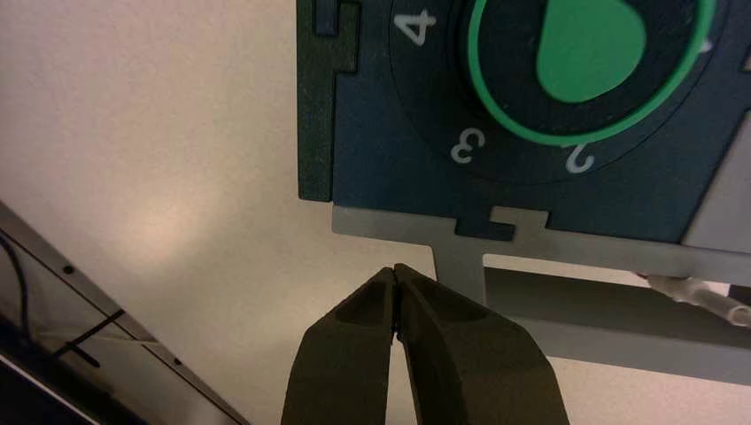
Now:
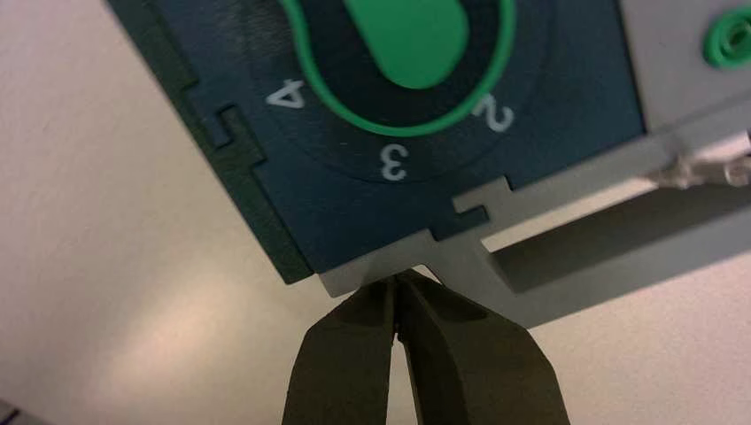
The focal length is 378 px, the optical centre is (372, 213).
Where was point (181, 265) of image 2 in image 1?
[364, 261]
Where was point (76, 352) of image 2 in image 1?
[227, 307]
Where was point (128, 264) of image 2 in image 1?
[314, 247]
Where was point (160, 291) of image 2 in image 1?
[333, 278]
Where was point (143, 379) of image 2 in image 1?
[279, 346]
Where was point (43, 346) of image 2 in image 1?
[199, 294]
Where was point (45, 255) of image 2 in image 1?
[237, 218]
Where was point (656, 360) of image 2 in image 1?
out of view
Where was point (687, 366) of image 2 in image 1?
out of view
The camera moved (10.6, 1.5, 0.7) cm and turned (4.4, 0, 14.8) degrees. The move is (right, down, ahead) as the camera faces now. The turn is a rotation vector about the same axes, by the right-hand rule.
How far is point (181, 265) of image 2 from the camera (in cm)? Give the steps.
Match in image 1: (364, 261)
Lens distortion: small
Without the rotation = (364, 261) rotated by (-4.4, 0, -14.8) degrees = (380, 291)
Parallax in x = 380 - 181 = 199 px
Pixels from centre = 380 - 372 = 8 px
Depth = (focal length × move right - pixels from centre × move ahead) / parallax = (378 × 10.6 - 8 × 0.7) / 199 = (4006.8 - 5.6) / 199 = 4001.2 / 199 = 20.1 cm
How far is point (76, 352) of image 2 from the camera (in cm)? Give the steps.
Match in image 1: (227, 307)
Lens distortion: small
Without the rotation = (227, 307) rotated by (-4.4, 0, -14.8) degrees = (257, 373)
Parallax in x = 257 - 76 = 181 px
Pixels from centre = 257 - 372 = -115 px
Depth = (focal length × move right - pixels from centre × move ahead) / parallax = (378 × 10.6 - (-115) × 0.7) / 181 = (4006.8 - (-80.5)) / 181 = 4087.3 / 181 = 22.6 cm
